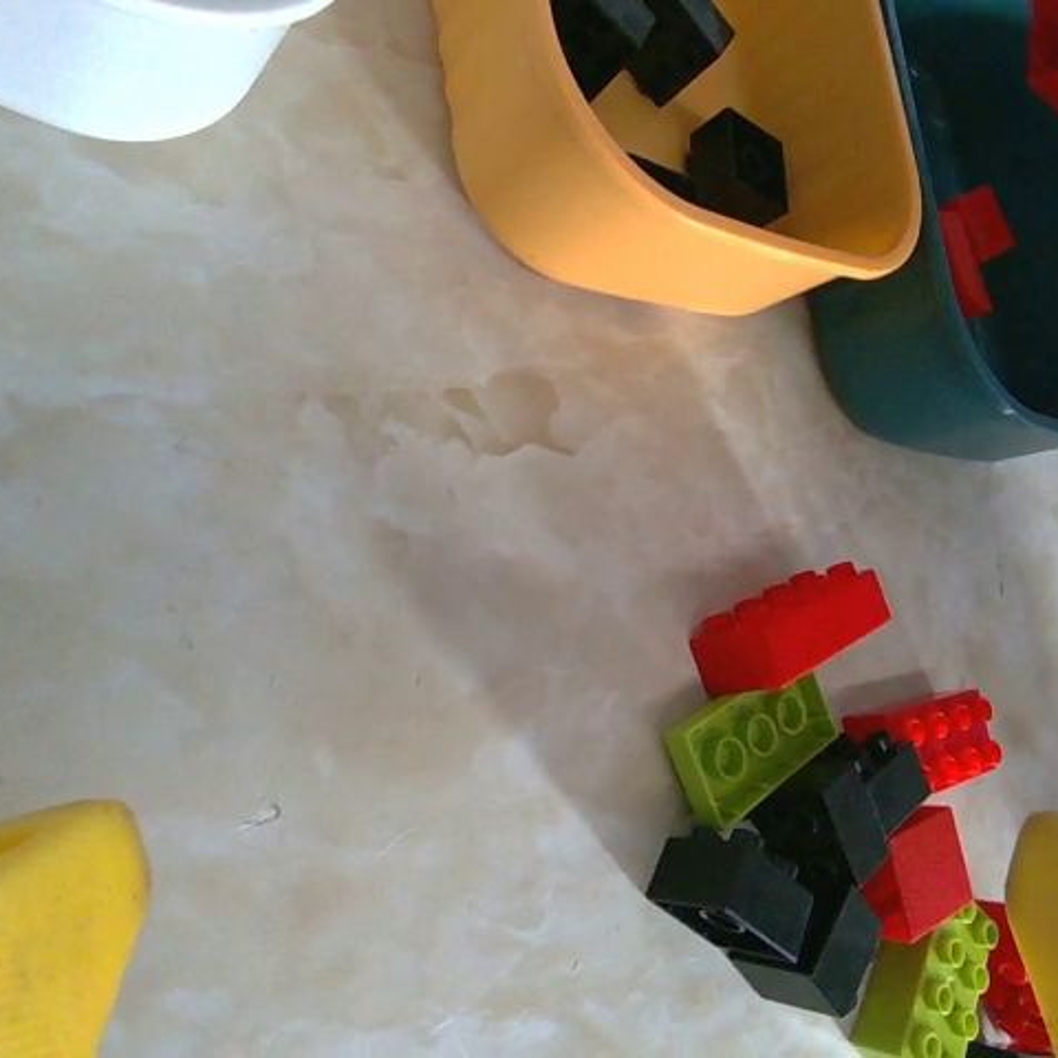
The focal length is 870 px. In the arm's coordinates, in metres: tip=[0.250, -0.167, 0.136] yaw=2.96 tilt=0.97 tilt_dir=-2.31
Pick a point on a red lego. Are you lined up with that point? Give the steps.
Red lego: at (783, 633)
Where the gripper would land if lowered vertically: (228, 835)
Gap right in the picture ≈ 0.145 m
Gap up in the picture ≈ 0.058 m
Picture right, in the arm's axes = (cos(yaw), sin(yaw)) = (cos(2.96), sin(2.96)) = (-0.984, 0.181)
Picture up, in the arm's axes = (-sin(yaw), cos(yaw)) = (-0.181, -0.984)
Move = gap right × picture right + gap up × picture up = 0.145 × (-0.984, 0.181) + 0.058 × (-0.181, -0.984) = (-0.153, -0.031) m
Target = tip + move = (0.250, -0.167) + (-0.153, -0.031) = (0.097, -0.198) m
Length of the move = √((-0.153)² + (-0.031)²) = 0.156 m
Lined up (within 0.02 m)? 0.156 ≥ 0.02, so no
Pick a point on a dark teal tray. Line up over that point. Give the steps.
Dark teal tray: at (1037, 375)
Where the gripper would land if lowered vertically: (228, 835)
Gap right in the picture ≈ 0.345 m
Gap up in the picture ≈ 0.212 m
Picture right, in the arm's axes = (cos(yaw), sin(yaw)) = (cos(2.96), sin(2.96)) = (-0.984, 0.181)
Picture up, in the arm's axes = (-sin(yaw), cos(yaw)) = (-0.181, -0.984)
Move = gap right × picture right + gap up × picture up = 0.345 × (-0.984, 0.181) + 0.212 × (-0.181, -0.984) = (-0.378, -0.146) m
Target = tip + move = (0.250, -0.167) + (-0.378, -0.146) = (-0.128, -0.313) m
Length of the move = √((-0.378)² + (-0.146)²) = 0.405 m
Lined up before the move (within 0.02 m)? 0.405 ≥ 0.02, so no
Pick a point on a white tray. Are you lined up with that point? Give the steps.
White tray: at (95, 67)
Where the gripper would land if lowered vertically: (228, 835)
Gap right in the picture ≈ -0.057 m
Gap up in the picture ≈ 0.144 m
Picture right, in the arm's axes = (cos(yaw), sin(yaw)) = (cos(2.96), sin(2.96)) = (-0.984, 0.181)
Picture up, in the arm's axes = (-sin(yaw), cos(yaw)) = (-0.181, -0.984)
Move = gap right × picture right + gap up × picture up = -0.057 × (-0.984, 0.181) + 0.144 × (-0.181, -0.984) = (0.030, -0.152) m
Target = tip + move = (0.250, -0.167) + (0.030, -0.152) = (0.280, -0.319) m
Length of the move = √(0.030² + (-0.152)²) = 0.155 m
Lined up (within 0.02 m)? 0.155 ≥ 0.02, so no
